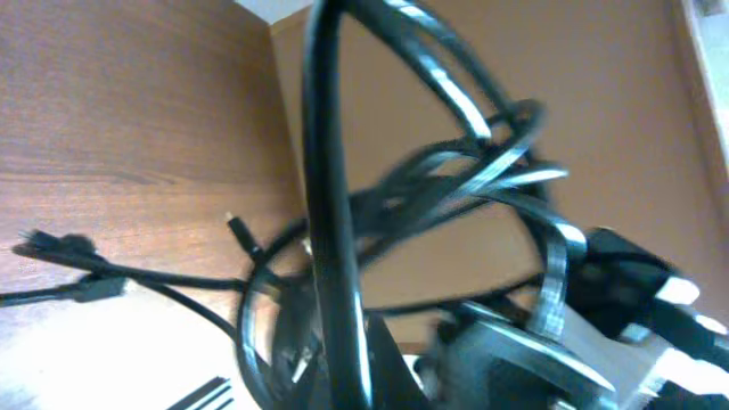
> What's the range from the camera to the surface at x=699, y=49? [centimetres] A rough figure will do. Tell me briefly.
56 cm or so.
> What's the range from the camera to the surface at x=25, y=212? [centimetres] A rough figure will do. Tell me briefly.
40 cm or so.
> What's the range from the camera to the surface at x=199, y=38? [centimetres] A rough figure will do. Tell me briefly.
70 cm or so.
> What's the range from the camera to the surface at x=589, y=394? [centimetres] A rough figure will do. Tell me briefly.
14 cm or so.
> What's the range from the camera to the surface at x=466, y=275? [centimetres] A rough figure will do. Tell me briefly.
79 cm or so.
